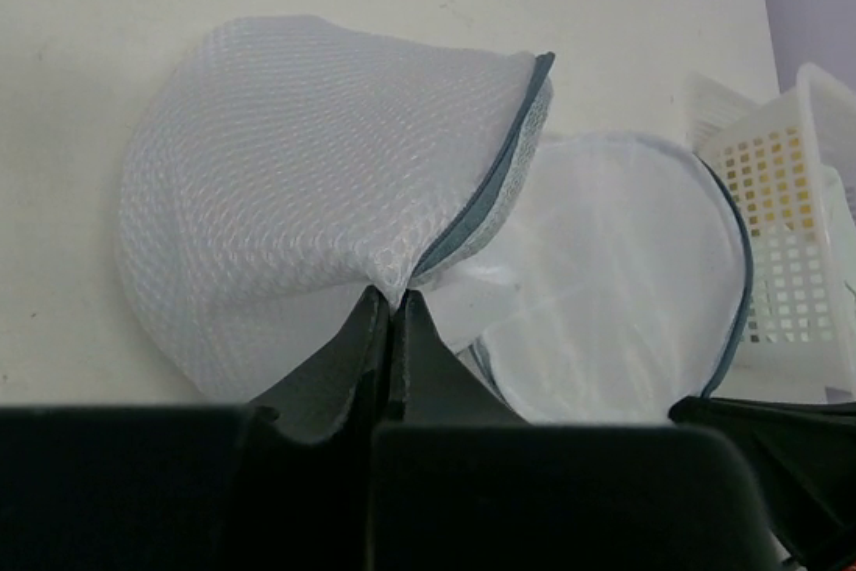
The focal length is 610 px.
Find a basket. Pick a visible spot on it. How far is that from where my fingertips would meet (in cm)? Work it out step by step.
Where the fingertips would meet: pixel (397, 299), depth ≈ 14.9 cm
Basket: pixel (769, 156), depth ≈ 47.6 cm
Ahead = object depth − fingertip depth = 47.6 − 14.9 = 32.7 cm
Right of the fingertips ≈ 27.9 cm
Down from the fingertips ≈ -7.3 cm
Total distance = √(ahead² + right² + down²) = √(32.7² + 27.9² + (-7.3)²) = 43.6 cm
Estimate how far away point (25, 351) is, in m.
0.195
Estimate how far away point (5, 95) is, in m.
0.203
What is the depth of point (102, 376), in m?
0.208
